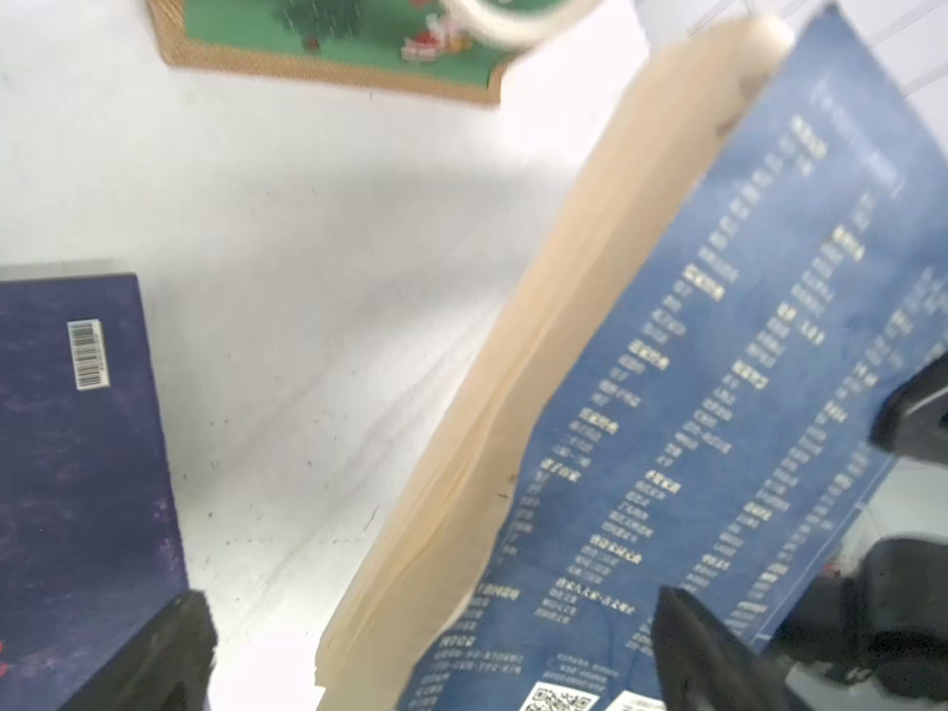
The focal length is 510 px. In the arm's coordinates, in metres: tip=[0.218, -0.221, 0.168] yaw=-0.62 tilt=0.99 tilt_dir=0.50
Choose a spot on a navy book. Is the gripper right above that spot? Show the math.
Navy book: at (35, 550)
Going straight down, the gripper lands at: (216, 574)
Offset right in the image ≈ -0.064 m
Offset up in the image ≈ 0.010 m
Image right, in the arm's axes = (cos(yaw), sin(yaw)) = (cos(-0.62), sin(-0.62)) = (0.814, -0.581)
Image up, in the arm's axes = (-sin(yaw), cos(yaw)) = (0.581, 0.814)
Move = offset right × image right + offset up × image up = -0.064 × (0.814, -0.581) + 0.010 × (0.581, 0.814) = (-0.046, 0.045) m
Goal = tip + move = (0.218, -0.221) + (-0.046, 0.045) = (0.172, -0.176) m
Length of the move = √((-0.046)² + 0.045²) = 0.064 m
Lined up (within 0.02 m)? 0.064 ≥ 0.02, so no
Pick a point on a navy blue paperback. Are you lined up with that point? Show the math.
Navy blue paperback: at (704, 468)
Going straight down, the gripper lands at: (216, 574)
Offset right in the image ≈ 0.060 m
Offset up in the image ≈ 0.026 m
Image right, in the arm's axes = (cos(yaw), sin(yaw)) = (cos(-0.62), sin(-0.62)) = (0.814, -0.581)
Image up, in the arm's axes = (-sin(yaw), cos(yaw)) = (0.581, 0.814)
Move = offset right × image right + offset up × image up = 0.060 × (0.814, -0.581) + 0.026 × (0.581, 0.814) = (0.064, -0.014) m
Goal = tip + move = (0.218, -0.221) + (0.064, -0.014) = (0.282, -0.235) m
Length of the move = √(0.064² + (-0.014)²) = 0.066 m
Lined up (within 0.02 m)? 0.066 ≥ 0.02, so no
